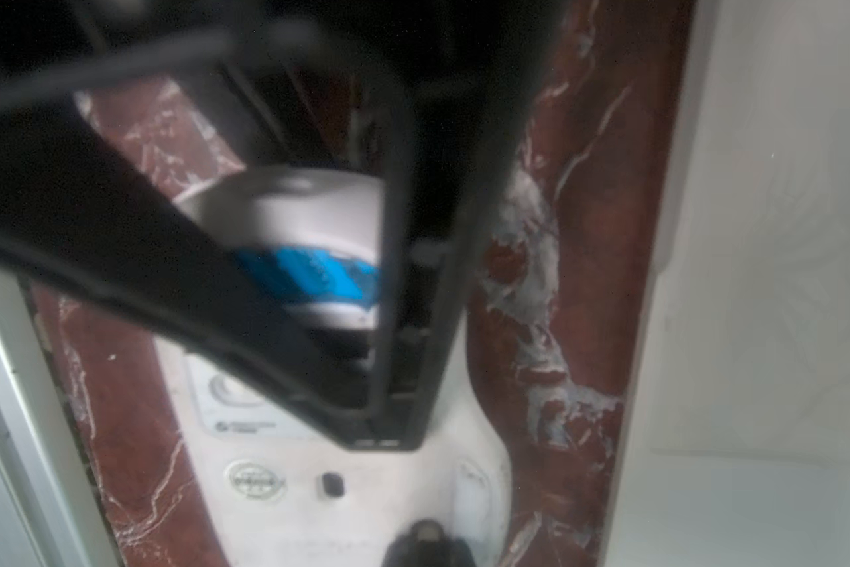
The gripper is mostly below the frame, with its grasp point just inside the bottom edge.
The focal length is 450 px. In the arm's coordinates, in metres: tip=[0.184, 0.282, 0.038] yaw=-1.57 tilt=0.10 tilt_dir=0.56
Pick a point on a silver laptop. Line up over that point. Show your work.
Silver laptop: pixel (835, 565)
Going straight down, the gripper lands at: (432, 475)
Gap right in the picture ≈ 0.101 m
Gap up in the picture ≈ -0.014 m
Picture right, in the arm's axes = (cos(yaw), sin(yaw)) = (cos(-1.57), sin(-1.57)) = (0.001, -1.000)
Picture up, in the arm's axes = (-sin(yaw), cos(yaw)) = (1.000, 0.001)
Move = gap right * picture right + gap up * picture up = 0.101 * (0.001, -1.000) + (-0.014) * (1.000, 0.001) = (-0.014, -0.101) m
Goal = tip + move = (0.184, 0.282) + (-0.014, -0.101) = (0.170, 0.181) m
Distance to move = sqrt((-0.014)^2 + (-0.101)^2) = 0.102 m
Lined up before moving (within 0.02 m)? 0.102 >= 0.02, so no
